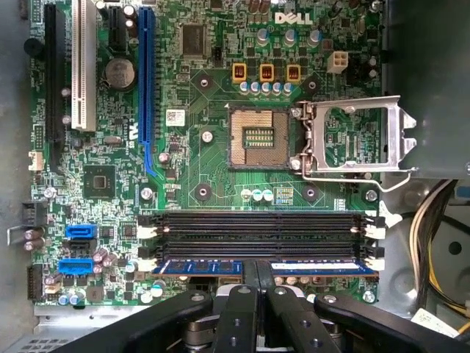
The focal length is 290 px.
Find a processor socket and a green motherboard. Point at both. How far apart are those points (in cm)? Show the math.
Processor socket: pixel (257, 137), depth ~ 20.2 cm
Green motherboard: pixel (198, 168), depth ~ 20.3 cm
Difference across the image ~ 4.6 cm
Depth difference = 20.3 - 20.2 = 0.1 cm
Straight-line distance = sqrt(difference across the image**2 + depth difference**2) = sqrt(4.6**2 + 0.1**2) = 4.6 cm
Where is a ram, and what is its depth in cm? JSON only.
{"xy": [203, 267], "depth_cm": 18.8}
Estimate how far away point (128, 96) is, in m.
0.200
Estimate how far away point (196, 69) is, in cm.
20.1
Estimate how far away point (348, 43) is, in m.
0.203
